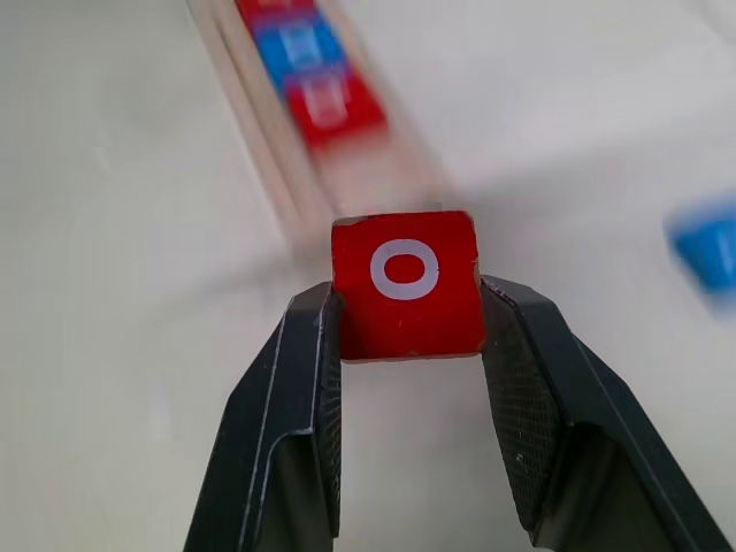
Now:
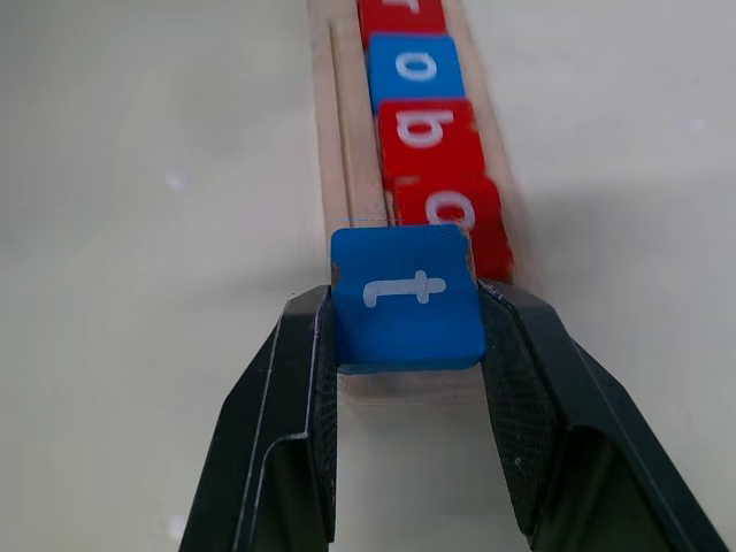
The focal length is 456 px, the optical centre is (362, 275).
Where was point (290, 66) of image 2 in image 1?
[193, 70]
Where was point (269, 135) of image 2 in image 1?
[184, 129]
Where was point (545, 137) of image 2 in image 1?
[412, 96]
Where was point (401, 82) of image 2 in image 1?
[287, 69]
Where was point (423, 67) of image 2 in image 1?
[304, 54]
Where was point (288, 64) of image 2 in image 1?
[191, 70]
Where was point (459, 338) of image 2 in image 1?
moved
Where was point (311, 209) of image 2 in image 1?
[227, 183]
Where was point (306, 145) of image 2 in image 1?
[216, 133]
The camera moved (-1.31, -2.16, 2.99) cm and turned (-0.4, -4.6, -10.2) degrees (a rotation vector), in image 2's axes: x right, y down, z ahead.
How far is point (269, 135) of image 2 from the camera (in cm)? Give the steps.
In image 1: (184, 129)
Lens distortion: small
Corrected for the turn = (184, 129) rotated by (0.4, 4.6, 10.2) degrees = (252, 104)
Parallax in y = 104 − 135 = -31 px
Pixels from centre = 104 − 275 = -171 px
Depth = (focal length × move down − pixels from centre × move ahead) ÷ parallax = (456 × (-2.16) − (-171) × 2.99) ÷ (-31) = (-984.96 − (-511.29)) ÷ (-31) = -473.67 ÷ (-31) = 15.3 cm
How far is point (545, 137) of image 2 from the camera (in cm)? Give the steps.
In image 1: (412, 96)
Lens distortion: small
Corrected for the turn = (412, 96) rotated by (0.4, 4.6, 10.2) degrees = (481, 105)
Parallax in x = 481 − 545 = -64 px
Pixels from centre = 481 − 362 = 119 px
Depth = (focal length × move right − pixels from centre × move ahead) ÷ parallax = (456 × (-1.31) − 119 × 2.99) ÷ (-64) = (-597.36 − 355.81) ÷ (-64) = -953.17 ÷ (-64) = 14.9 cm
